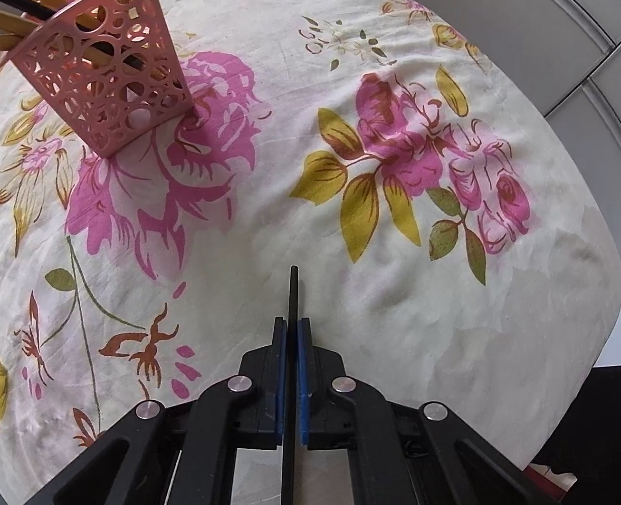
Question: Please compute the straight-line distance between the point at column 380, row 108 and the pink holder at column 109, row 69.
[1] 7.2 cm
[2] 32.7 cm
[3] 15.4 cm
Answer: [3] 15.4 cm

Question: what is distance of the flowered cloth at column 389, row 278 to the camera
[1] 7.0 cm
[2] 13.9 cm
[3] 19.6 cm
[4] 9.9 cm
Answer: [2] 13.9 cm

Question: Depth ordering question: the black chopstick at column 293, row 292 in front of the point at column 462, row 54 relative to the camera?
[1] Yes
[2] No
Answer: [1] Yes

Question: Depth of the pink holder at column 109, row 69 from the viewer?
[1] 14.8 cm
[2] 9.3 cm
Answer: [2] 9.3 cm

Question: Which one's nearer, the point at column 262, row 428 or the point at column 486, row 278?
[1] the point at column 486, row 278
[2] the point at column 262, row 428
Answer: [2] the point at column 262, row 428

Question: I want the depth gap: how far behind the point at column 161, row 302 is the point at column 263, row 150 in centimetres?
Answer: 2.3 cm.

